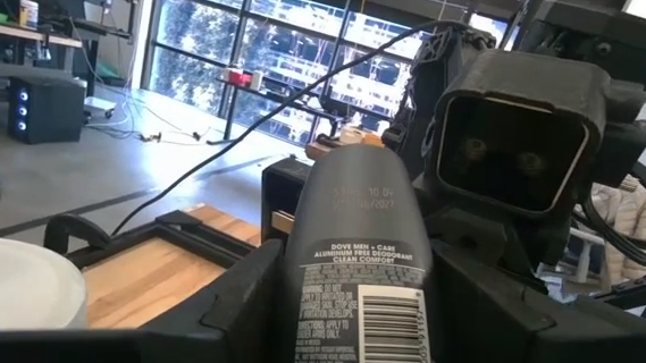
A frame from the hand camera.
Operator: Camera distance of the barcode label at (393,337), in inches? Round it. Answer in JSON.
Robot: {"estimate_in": 3}
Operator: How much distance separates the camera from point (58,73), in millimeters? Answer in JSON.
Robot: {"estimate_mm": 3371}
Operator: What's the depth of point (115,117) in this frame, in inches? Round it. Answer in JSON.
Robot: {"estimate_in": 165}
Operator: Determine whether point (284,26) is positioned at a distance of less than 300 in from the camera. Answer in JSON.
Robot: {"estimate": true}
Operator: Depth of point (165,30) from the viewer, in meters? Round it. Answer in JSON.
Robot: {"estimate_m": 5.05}
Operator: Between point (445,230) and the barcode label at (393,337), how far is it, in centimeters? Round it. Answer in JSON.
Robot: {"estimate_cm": 8}
